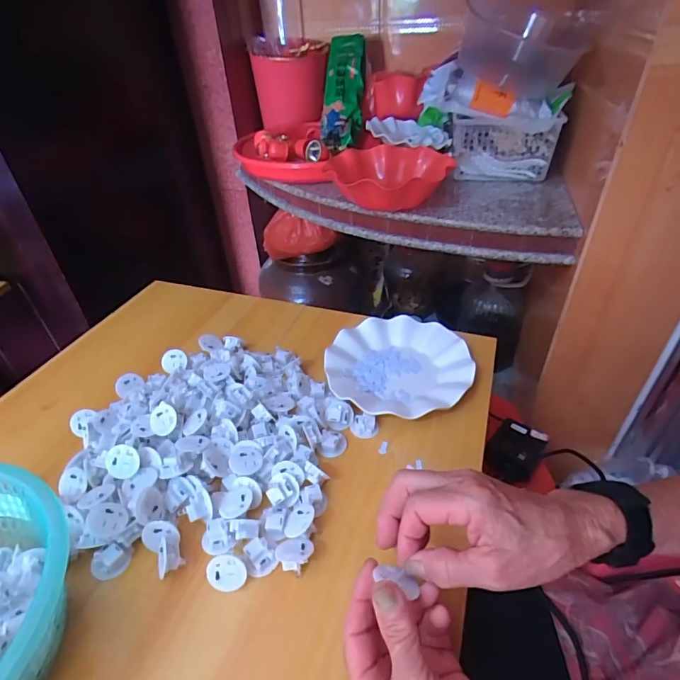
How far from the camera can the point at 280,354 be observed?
0.585m

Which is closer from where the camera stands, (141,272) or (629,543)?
(629,543)

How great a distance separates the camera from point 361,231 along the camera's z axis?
825mm

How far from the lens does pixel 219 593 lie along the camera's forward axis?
362 mm

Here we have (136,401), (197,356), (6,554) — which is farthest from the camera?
(197,356)

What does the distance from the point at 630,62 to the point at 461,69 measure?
28.3 centimetres

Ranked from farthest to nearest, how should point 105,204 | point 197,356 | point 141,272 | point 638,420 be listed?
point 141,272 → point 105,204 → point 638,420 → point 197,356

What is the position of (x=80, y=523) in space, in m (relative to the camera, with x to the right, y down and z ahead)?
(-0.239, 0.169, 0.398)

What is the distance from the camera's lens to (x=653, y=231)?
2.023 feet

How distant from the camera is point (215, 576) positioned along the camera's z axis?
358 millimetres

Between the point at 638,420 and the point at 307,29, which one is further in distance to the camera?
the point at 307,29

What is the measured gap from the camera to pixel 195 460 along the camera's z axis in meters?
0.442

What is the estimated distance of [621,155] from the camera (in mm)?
571

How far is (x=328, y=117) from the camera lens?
0.941 meters

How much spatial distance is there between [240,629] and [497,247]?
25.19 inches

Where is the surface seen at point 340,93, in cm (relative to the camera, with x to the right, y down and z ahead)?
(0.1, -54.0, 94.6)

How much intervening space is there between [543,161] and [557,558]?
29.99 inches

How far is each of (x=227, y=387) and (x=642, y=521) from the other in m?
0.415

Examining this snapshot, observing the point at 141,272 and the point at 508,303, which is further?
the point at 141,272

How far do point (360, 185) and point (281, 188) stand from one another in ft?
0.938

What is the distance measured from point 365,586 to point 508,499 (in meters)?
0.114

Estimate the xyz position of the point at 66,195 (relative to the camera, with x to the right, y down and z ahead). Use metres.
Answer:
(-0.624, -0.331, 0.988)

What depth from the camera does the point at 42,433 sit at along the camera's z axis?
1.722 feet
